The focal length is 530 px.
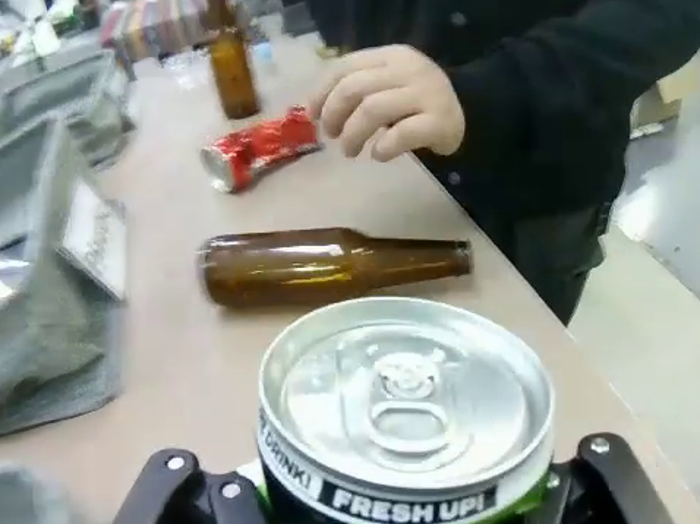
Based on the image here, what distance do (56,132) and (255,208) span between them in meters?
0.202

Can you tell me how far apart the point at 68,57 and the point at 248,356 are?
81.58 inches

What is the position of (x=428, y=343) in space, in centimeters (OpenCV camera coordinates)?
(1.7, 1.7, 11.1)

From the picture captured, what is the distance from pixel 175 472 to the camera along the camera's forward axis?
0.321 ft

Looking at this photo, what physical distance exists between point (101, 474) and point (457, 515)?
0.973 feet

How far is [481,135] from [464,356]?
0.978 feet

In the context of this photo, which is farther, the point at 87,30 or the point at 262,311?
the point at 87,30

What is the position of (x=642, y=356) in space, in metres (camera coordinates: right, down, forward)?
(0.783, 0.254, 1.256)

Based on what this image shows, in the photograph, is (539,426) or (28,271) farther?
(28,271)

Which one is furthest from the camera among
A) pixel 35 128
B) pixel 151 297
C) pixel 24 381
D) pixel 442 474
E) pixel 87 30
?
pixel 87 30

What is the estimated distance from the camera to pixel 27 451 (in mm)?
311

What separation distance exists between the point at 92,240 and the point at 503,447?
39.9 cm

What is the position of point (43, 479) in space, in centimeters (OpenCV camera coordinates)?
(-14.3, 10.0, 20.2)

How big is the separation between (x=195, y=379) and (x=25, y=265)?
138 millimetres

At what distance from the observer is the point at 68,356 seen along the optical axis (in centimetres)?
31.6

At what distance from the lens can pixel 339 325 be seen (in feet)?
0.375

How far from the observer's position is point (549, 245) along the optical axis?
0.666 metres

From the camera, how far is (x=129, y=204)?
0.538 meters

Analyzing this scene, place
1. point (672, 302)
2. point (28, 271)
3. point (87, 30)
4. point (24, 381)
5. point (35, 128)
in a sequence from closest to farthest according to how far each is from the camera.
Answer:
1. point (28, 271)
2. point (24, 381)
3. point (35, 128)
4. point (672, 302)
5. point (87, 30)

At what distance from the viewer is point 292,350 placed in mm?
107

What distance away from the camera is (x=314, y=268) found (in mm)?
362

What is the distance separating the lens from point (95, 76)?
776 millimetres

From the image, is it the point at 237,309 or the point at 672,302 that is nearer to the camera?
the point at 237,309
